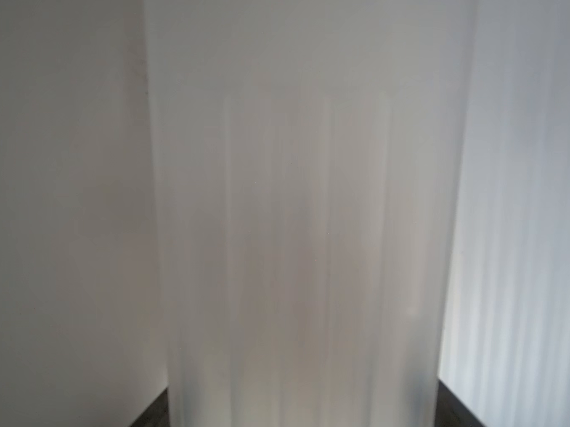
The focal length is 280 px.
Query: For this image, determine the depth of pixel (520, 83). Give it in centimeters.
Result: approx. 12 cm
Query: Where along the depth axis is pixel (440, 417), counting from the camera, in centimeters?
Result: approx. 7 cm
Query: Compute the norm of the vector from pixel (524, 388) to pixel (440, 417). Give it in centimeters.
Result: approx. 11 cm
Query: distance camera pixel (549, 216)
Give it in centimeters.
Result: approx. 12 cm
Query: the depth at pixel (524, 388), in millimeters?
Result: approx. 136 mm
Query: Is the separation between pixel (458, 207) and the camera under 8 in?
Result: yes
